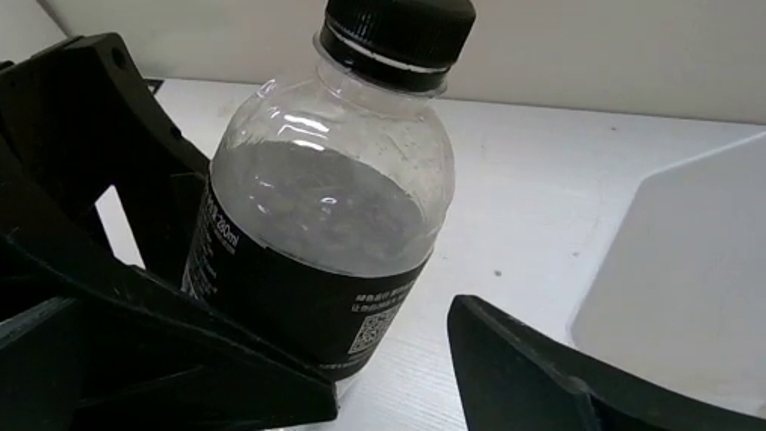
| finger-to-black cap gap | 7.3 cm |
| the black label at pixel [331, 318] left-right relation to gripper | right |
